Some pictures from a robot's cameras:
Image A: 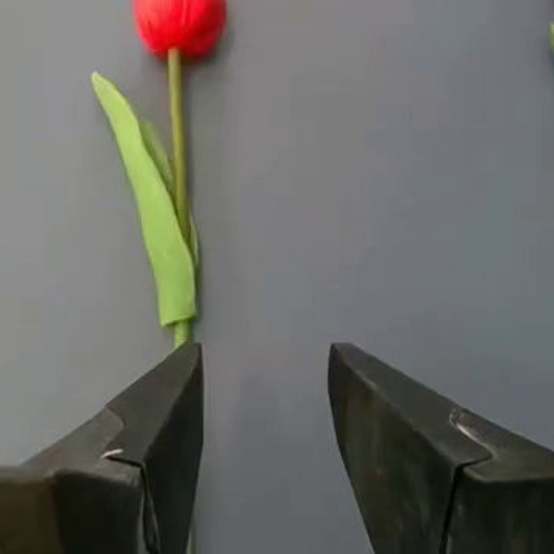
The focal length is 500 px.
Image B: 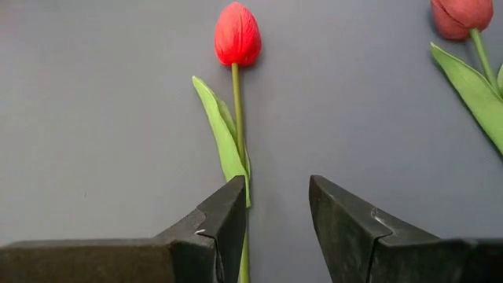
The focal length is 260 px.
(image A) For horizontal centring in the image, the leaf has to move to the right.
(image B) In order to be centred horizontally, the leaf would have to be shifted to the left.
